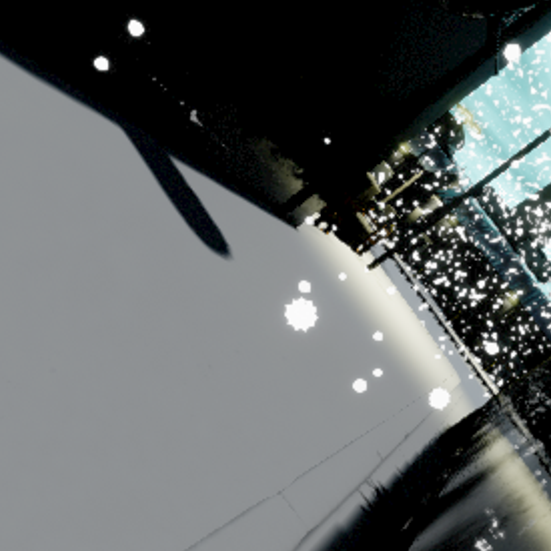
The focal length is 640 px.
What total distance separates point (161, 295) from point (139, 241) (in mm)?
604

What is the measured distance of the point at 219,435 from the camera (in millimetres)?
4219

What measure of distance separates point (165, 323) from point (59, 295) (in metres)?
1.03

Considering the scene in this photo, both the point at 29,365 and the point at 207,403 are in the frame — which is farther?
the point at 207,403

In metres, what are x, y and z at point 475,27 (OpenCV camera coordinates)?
(3.32, -4.08, 10.31)

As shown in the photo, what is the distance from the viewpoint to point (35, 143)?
4935mm

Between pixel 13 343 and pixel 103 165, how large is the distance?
2972 millimetres

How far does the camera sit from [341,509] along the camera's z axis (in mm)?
5645

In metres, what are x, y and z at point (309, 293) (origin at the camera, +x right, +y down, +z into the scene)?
(0.57, 0.29, 9.82)

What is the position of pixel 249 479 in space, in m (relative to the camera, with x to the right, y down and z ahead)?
(-0.15, 1.33, 4.17)

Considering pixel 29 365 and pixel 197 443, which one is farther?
pixel 197 443

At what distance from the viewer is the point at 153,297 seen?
189 inches

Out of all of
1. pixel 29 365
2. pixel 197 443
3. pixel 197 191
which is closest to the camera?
pixel 29 365

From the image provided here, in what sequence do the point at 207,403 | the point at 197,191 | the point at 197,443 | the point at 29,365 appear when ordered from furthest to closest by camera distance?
the point at 197,191, the point at 207,403, the point at 197,443, the point at 29,365

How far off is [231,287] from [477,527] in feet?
16.0

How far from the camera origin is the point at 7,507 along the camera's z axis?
97.6 inches

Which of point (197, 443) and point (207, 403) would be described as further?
point (207, 403)

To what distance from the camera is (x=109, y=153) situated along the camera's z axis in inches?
245

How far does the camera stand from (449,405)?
16.9 meters

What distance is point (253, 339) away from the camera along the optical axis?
6.11 metres

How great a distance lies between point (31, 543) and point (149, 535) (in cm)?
68

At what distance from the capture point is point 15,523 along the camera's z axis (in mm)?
2460

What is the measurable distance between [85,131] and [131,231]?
1294 mm
